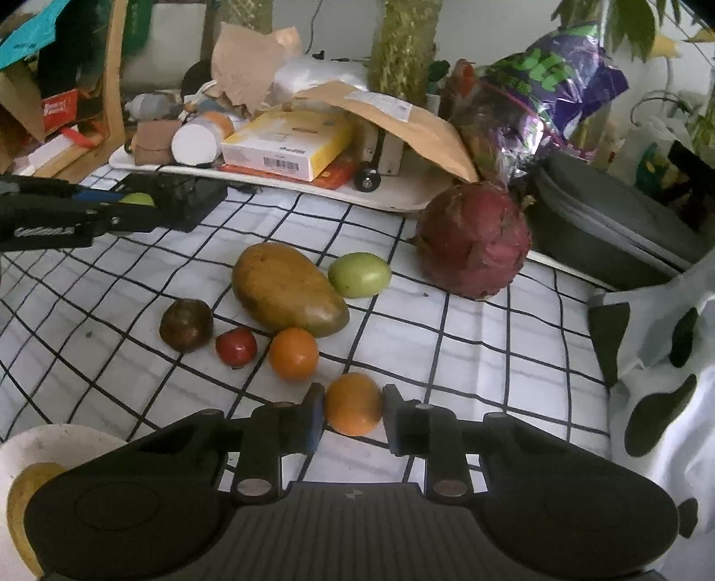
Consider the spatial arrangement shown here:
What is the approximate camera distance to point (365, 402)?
0.143m

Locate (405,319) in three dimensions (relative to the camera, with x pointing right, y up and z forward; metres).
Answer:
(0.033, -0.005, 0.206)

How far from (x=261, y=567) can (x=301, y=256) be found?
171 mm

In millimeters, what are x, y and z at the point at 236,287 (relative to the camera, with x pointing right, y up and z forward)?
(-66, 14, 183)

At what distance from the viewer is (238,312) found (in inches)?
7.89

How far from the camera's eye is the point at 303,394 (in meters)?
0.170

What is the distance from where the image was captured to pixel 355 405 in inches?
5.59

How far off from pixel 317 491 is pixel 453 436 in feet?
0.124

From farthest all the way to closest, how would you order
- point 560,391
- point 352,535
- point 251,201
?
point 251,201
point 560,391
point 352,535

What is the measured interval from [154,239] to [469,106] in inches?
12.89

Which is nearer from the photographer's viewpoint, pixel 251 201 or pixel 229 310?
pixel 229 310

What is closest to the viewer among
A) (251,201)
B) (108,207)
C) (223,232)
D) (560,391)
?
(108,207)

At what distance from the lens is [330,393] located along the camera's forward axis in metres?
0.149

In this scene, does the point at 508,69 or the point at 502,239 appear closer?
the point at 502,239

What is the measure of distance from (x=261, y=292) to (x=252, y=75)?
29.4cm

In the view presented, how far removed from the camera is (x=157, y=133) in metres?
0.279

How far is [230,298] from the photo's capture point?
0.678 feet

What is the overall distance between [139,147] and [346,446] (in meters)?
0.357

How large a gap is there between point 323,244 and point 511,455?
0.679 ft

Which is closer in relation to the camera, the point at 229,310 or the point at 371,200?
the point at 229,310

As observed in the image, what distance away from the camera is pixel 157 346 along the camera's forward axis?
0.587 feet

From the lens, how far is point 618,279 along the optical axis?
0.206m

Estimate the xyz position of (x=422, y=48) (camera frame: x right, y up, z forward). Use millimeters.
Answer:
(79, 296, 285)
